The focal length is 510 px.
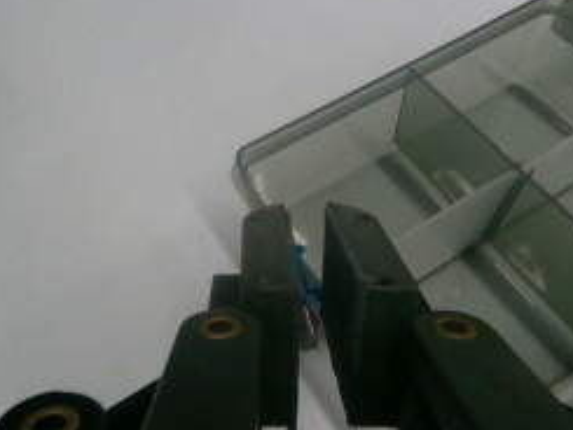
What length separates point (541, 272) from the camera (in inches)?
6.29

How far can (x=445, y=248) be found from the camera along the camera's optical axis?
157 millimetres

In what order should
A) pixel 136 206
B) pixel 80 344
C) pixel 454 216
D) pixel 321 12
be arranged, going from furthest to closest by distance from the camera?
pixel 321 12 → pixel 136 206 → pixel 80 344 → pixel 454 216

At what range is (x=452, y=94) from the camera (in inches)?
7.44

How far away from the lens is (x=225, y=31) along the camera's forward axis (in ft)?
0.769

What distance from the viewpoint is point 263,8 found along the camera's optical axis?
24.1cm

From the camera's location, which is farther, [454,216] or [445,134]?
[445,134]

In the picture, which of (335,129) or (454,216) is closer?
(454,216)

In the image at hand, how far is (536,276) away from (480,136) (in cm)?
5.0

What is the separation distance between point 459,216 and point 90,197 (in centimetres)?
13.3

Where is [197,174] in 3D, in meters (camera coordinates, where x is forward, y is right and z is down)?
(0.195, -0.034, -0.016)

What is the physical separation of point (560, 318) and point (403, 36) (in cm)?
13.4

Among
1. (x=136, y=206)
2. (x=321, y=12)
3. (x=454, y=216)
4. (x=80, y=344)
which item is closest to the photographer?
(x=454, y=216)

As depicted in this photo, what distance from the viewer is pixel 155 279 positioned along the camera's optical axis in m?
0.173

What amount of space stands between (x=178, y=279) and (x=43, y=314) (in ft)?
0.157

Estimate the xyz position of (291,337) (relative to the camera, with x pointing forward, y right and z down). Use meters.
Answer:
(0.076, 0.001, 0.018)

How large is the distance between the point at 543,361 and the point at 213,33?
18.6 cm

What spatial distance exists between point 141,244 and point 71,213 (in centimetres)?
3.2

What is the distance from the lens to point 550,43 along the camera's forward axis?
201 millimetres

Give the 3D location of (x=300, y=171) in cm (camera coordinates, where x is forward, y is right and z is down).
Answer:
(17.2, 0.4, -1.4)

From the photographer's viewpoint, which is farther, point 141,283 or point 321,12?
point 321,12

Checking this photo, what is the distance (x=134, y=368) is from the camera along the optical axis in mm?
158

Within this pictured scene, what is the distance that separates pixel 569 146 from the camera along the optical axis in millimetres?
146
